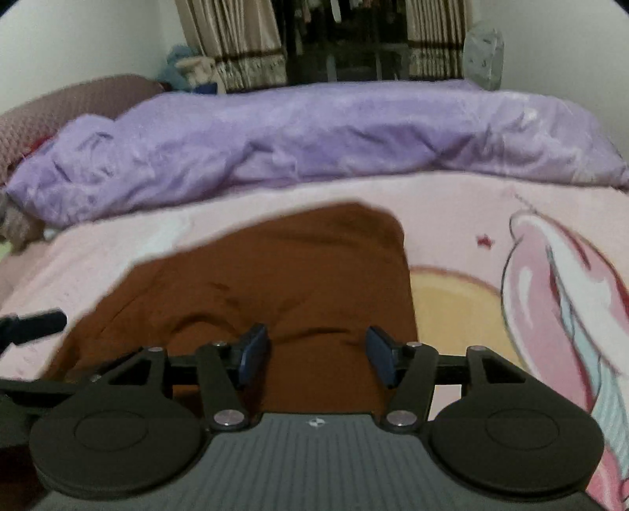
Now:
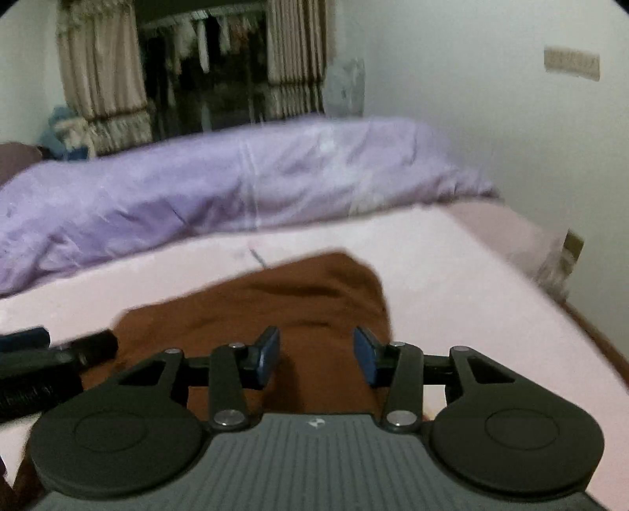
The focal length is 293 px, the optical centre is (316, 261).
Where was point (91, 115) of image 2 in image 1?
[219, 54]
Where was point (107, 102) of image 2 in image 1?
[238, 43]
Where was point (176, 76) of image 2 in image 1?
[304, 26]
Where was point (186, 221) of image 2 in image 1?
[436, 153]
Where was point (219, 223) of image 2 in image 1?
[469, 163]
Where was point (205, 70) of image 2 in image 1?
[337, 22]
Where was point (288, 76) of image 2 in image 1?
[428, 38]
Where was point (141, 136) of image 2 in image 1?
[275, 78]
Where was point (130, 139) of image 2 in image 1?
[263, 80]
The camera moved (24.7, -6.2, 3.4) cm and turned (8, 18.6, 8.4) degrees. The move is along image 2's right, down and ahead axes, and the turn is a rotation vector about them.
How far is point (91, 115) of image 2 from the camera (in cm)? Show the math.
Match in image 1: (219, 54)
Lens distortion: too large to triangulate
Depth by eye ≈ 154.8 cm
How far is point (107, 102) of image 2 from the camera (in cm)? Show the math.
Match in image 1: (238, 43)
Lens distortion: too large to triangulate
Depth by eye ≈ 157.0 cm
